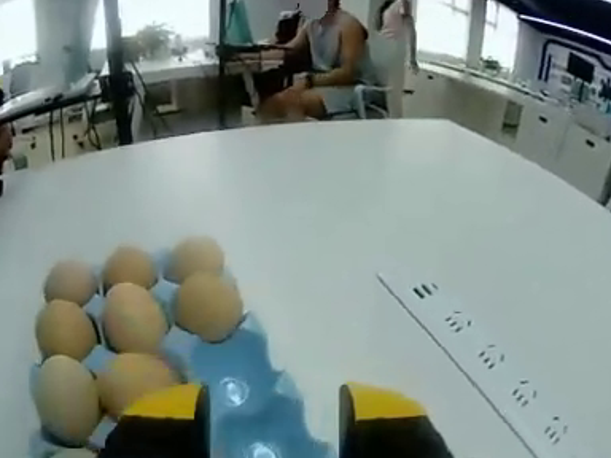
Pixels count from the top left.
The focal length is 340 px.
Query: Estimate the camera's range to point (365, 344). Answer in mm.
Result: 226 mm.
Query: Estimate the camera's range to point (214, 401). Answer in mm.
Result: 146 mm.
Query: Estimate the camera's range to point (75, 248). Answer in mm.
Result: 282 mm.
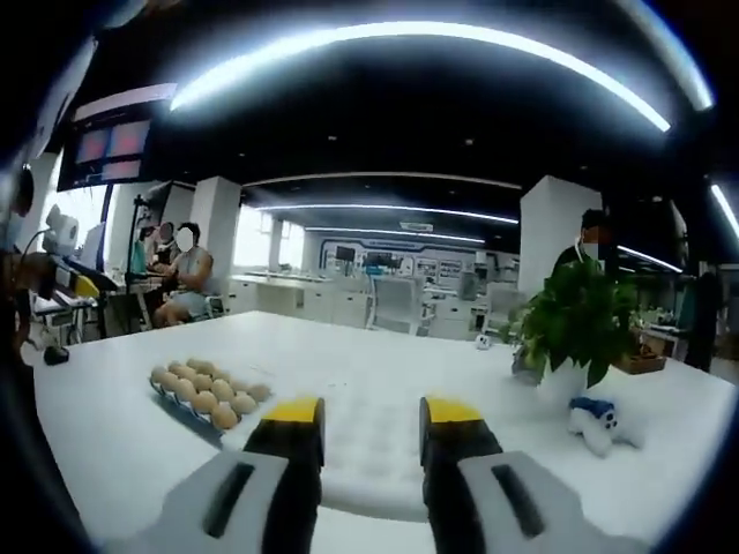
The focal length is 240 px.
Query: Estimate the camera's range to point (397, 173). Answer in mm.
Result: 3665 mm.
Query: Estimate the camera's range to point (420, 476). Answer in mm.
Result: 229 mm.
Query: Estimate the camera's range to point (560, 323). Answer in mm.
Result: 354 mm.
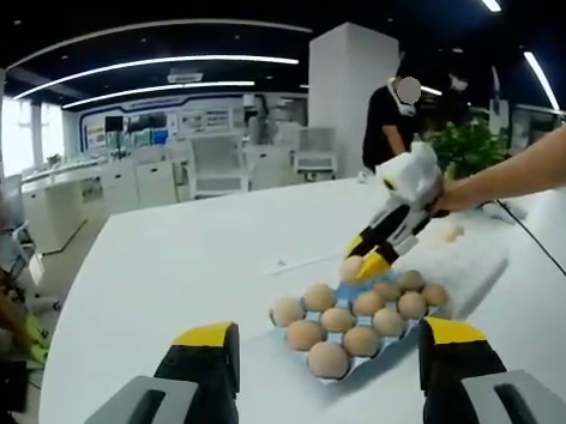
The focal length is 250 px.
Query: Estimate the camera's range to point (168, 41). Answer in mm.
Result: 3290 mm.
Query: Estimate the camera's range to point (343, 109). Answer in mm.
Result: 3224 mm.
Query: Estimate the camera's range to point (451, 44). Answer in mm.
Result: 2802 mm.
